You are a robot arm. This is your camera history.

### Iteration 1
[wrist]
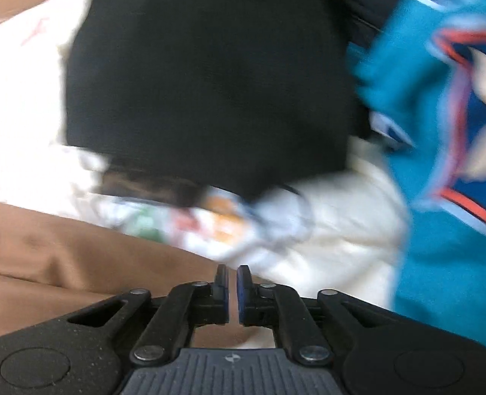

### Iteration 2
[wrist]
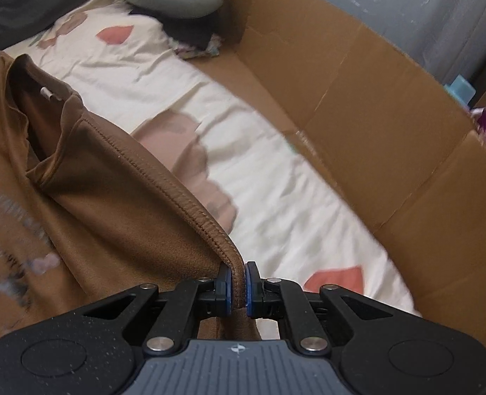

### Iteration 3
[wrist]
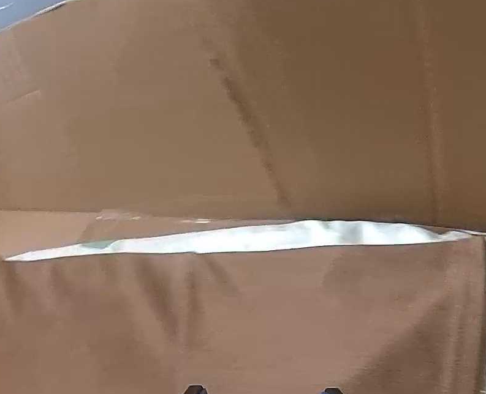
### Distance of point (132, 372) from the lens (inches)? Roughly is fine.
11

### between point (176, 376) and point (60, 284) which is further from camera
point (60, 284)

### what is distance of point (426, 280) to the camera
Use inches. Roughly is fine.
10

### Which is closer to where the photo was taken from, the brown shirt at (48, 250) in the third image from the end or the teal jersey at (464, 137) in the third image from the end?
teal jersey

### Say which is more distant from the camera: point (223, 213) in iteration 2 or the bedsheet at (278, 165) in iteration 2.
bedsheet at (278, 165) in iteration 2

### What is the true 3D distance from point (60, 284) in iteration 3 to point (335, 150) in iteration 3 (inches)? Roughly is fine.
10

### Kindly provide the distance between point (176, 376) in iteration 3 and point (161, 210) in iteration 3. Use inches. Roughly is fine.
7

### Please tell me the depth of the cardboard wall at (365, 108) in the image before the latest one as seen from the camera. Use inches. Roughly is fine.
12

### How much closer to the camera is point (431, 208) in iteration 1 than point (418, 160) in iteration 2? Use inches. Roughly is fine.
2

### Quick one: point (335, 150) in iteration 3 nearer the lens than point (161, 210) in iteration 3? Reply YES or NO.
YES

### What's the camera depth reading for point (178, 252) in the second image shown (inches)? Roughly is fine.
6

